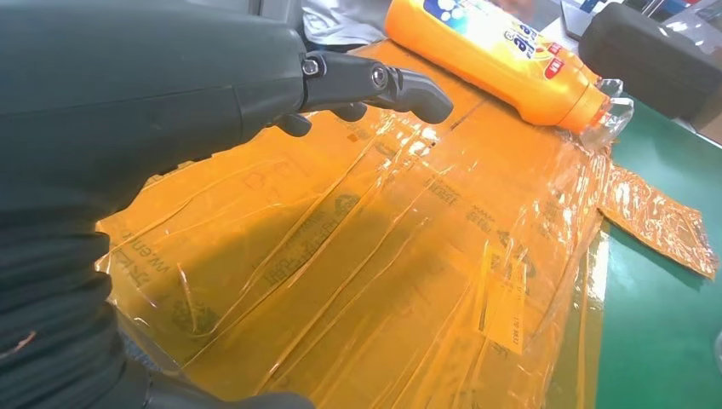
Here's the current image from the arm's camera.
ok so the surface at (x=125, y=308) and the surface at (x=472, y=43), which one is further away from the camera in this shot
the surface at (x=472, y=43)
Estimate the distance that separates the surface at (x=472, y=43) and the surface at (x=125, y=308).
0.406 m
